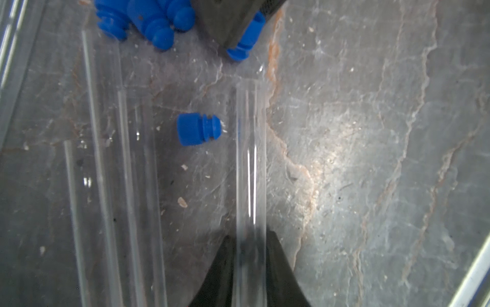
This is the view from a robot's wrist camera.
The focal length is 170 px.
How far ahead, along the approach direction, is the blue stopper at (198, 128) from the gripper fingers? In cm, please. Reply in plain English.
Answer: It's 1.7 cm.
To grab the blue stopper at (198, 128), do I steer left or right? Reply in plain English.
Answer: Going by the photo, left.
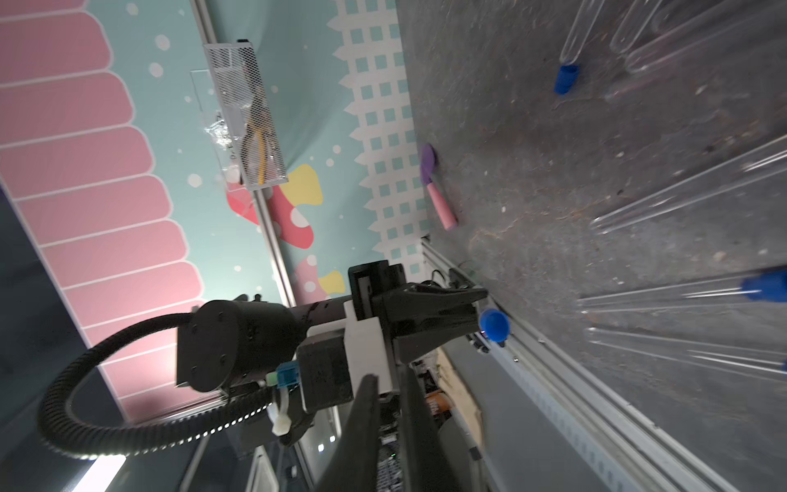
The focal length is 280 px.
How far ahead, along the approach direction, is the blue stopper at (569, 70) from the gripper fingers? In cm, please. Reply in plain English.
Answer: It's 21.1 cm.
To grab the blue stopper at (569, 70), do I steer left or right? Reply in plain English.
Answer: Going by the photo, right.
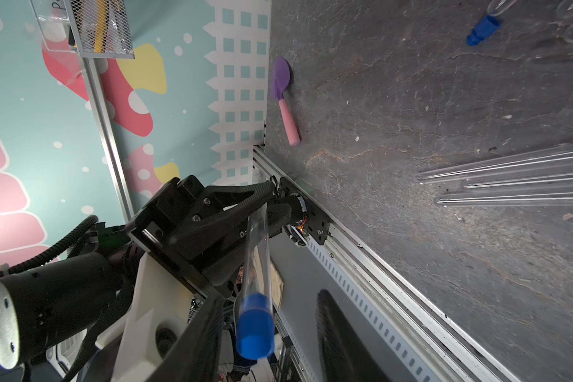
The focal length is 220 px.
How far ahead, along the approach direction, is the blue stopper at (487, 25) from the gripper fingers? In cm, please. Reply in plain English.
Answer: It's 17.3 cm.
To grab the blue stopper at (487, 25), do I steer left or right? Reply in plain English.
Answer: Going by the photo, right.
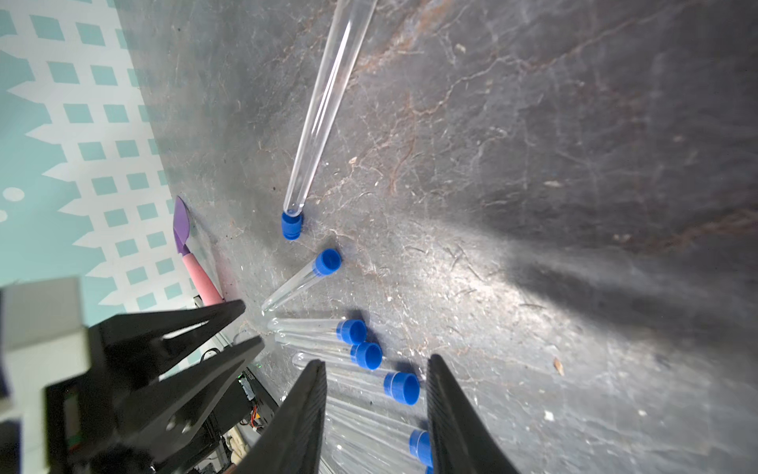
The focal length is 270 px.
How far ahead, along the approach direction, is the blue stopper at (401, 384) from the gripper fingers? In cm, please. Reply in plain English.
Answer: It's 4.1 cm.
To grab the blue stopper at (401, 384), do I steer left or right? Reply in plain English.
Answer: Going by the photo, right.
